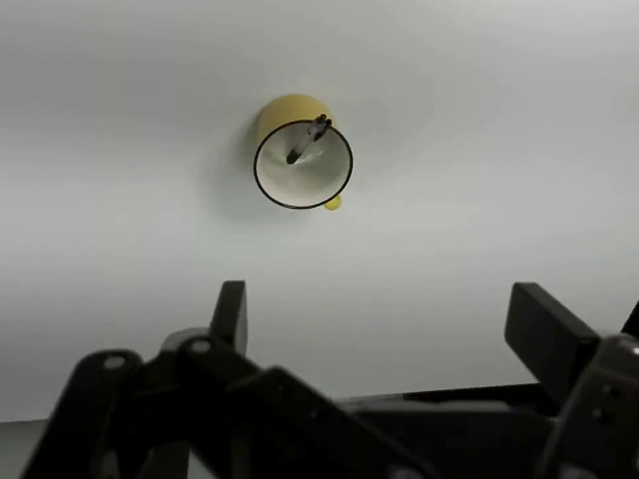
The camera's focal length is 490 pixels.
dark pen visible?
yes
